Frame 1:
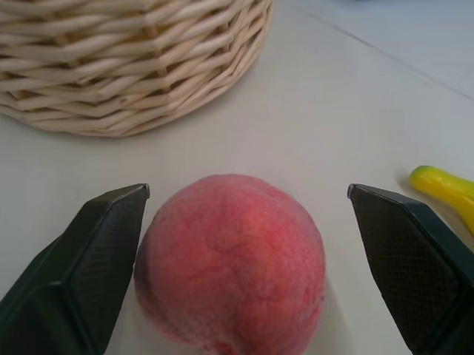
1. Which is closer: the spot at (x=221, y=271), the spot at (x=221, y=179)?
the spot at (x=221, y=271)
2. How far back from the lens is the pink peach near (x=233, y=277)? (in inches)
roughly 2.7 inches
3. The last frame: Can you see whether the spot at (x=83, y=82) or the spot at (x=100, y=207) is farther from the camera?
the spot at (x=83, y=82)
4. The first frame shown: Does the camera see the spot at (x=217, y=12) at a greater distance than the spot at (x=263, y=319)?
yes
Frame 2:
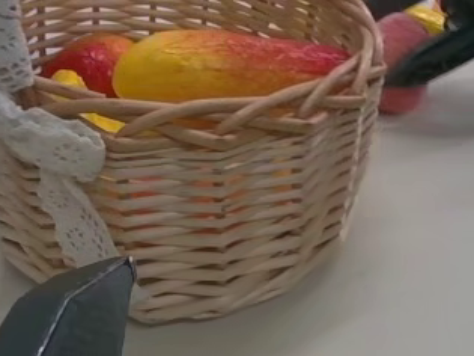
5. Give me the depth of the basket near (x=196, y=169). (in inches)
roughly 8.1 inches
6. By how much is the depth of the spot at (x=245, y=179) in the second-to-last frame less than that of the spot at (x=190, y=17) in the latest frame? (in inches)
10.7 inches
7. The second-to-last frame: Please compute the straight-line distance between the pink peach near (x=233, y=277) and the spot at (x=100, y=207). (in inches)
roughly 1.4 inches
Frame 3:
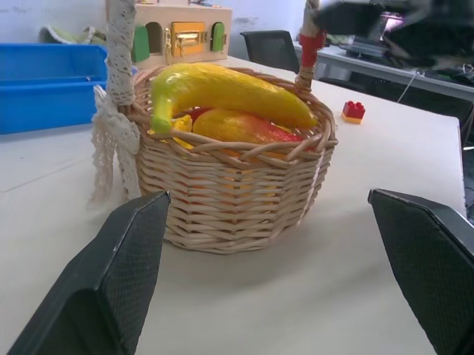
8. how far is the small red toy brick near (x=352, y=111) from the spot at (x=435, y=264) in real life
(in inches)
roughly 21.2 inches
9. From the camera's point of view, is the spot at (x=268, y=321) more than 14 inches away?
no
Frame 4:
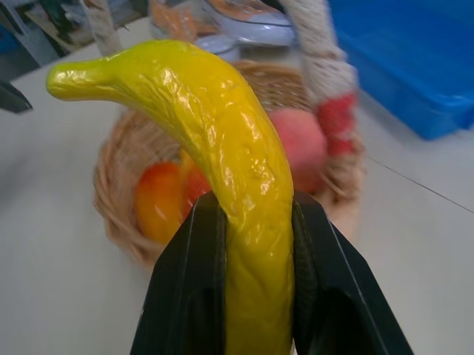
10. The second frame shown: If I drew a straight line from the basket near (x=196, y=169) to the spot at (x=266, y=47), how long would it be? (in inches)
roughly 4.0 inches
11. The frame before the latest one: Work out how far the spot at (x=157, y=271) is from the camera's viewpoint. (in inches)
roughly 3.3 inches
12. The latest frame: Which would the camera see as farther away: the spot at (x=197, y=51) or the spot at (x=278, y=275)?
the spot at (x=197, y=51)
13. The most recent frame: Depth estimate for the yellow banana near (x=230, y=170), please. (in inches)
roughly 2.9 inches
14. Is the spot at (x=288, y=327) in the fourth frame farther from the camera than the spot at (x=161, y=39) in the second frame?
no
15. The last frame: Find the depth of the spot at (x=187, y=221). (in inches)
roughly 2.7 inches
